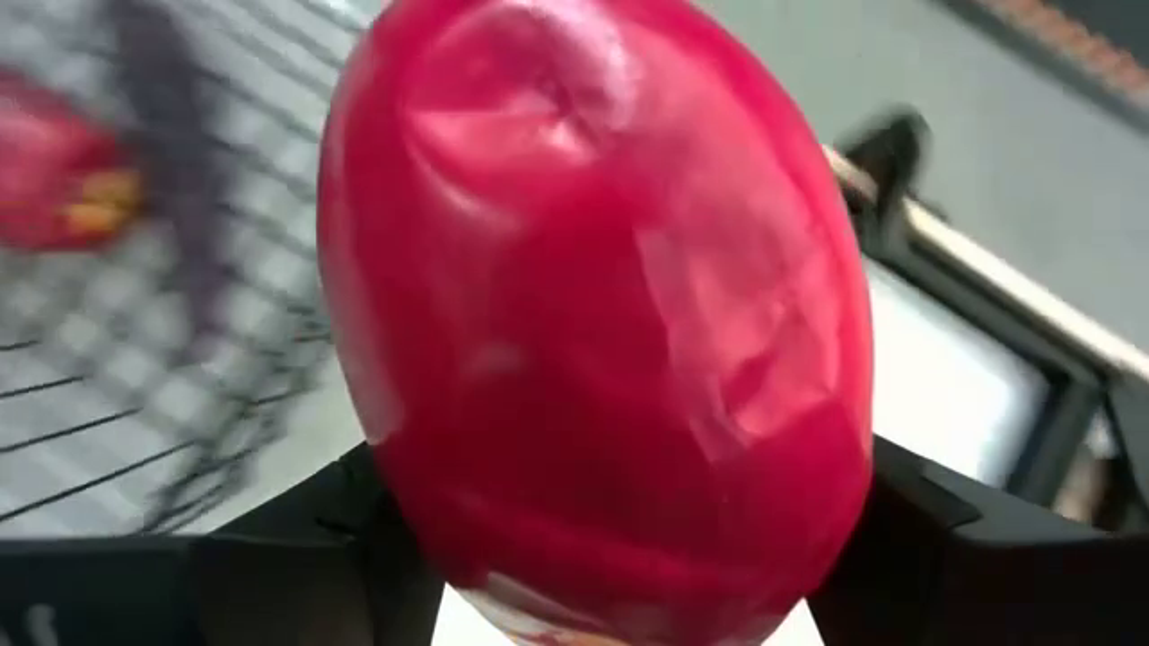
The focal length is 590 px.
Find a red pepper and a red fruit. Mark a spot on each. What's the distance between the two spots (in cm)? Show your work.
Red pepper: pixel (69, 180), depth: about 23.6 cm
Red fruit: pixel (593, 261), depth: about 5.4 cm
Gap across the image: about 21.2 cm
Depth gap = 23.6 - 5.4 = 18.2 cm
Distance = sqrt(gap across the image^2 + depth gap^2) = sqrt(21.2^2 + 18.2^2) = 27.9 cm
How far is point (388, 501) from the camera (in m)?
0.07
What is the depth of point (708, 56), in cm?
6.0
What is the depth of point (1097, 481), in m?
0.29
